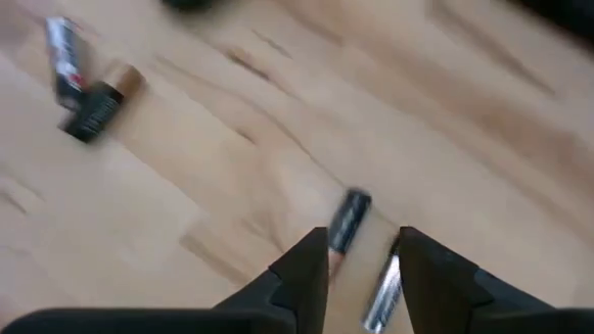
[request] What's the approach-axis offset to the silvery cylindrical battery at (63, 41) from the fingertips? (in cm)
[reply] 10.2 cm
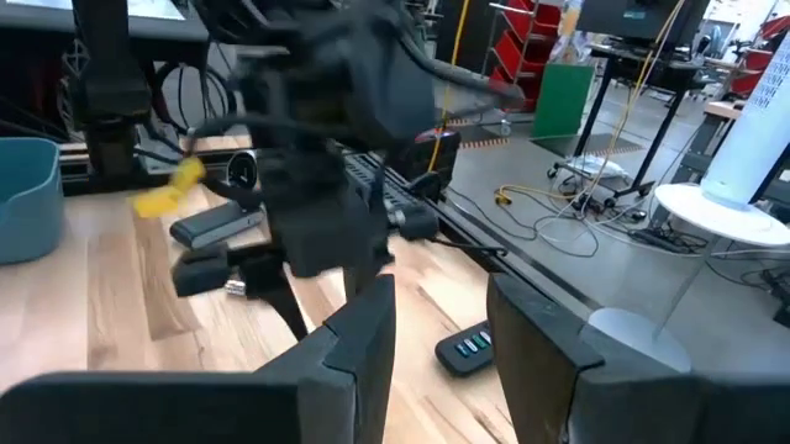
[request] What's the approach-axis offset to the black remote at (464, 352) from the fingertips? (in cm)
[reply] 19.7 cm
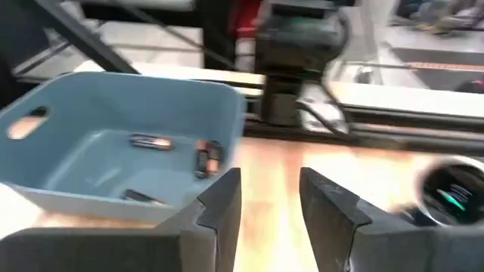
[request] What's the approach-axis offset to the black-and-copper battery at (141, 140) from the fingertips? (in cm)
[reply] 17.4 cm
